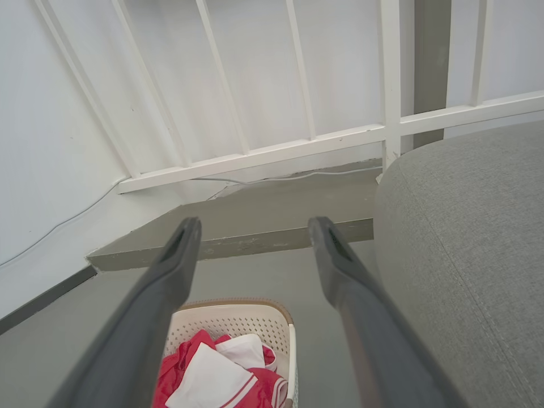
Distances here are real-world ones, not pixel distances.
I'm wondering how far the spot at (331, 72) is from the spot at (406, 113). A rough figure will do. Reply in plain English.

roughly 30 cm

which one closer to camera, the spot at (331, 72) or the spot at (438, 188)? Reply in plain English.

That's the spot at (438, 188).

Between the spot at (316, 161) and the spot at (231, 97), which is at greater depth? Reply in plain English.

Farther: the spot at (316, 161)

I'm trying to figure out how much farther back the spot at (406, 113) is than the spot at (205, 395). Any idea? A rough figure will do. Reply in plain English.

Depth difference is 52 cm.

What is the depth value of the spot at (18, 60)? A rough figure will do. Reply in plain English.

65 cm or so.

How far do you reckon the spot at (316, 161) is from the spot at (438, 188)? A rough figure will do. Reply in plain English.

It's about 70 cm.

